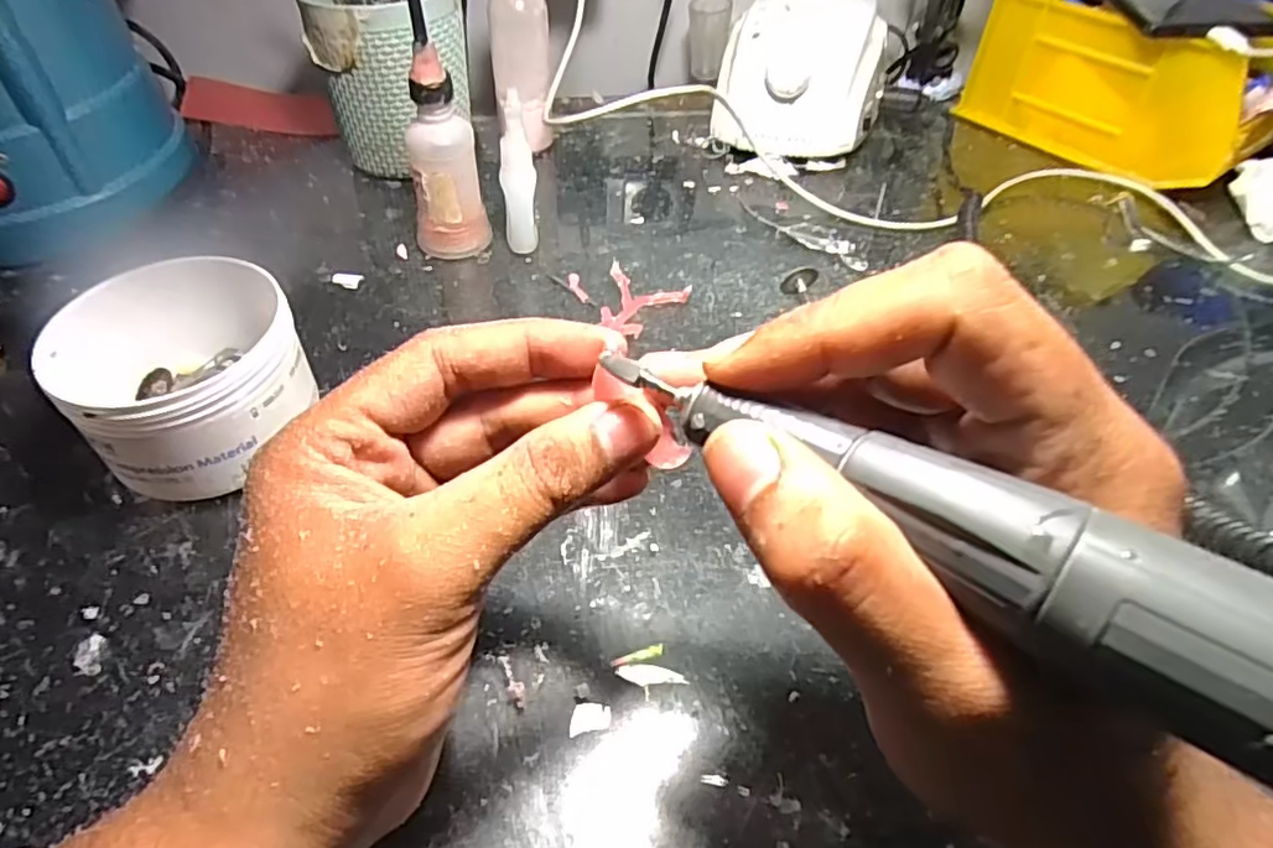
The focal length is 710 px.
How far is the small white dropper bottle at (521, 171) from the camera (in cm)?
39.7
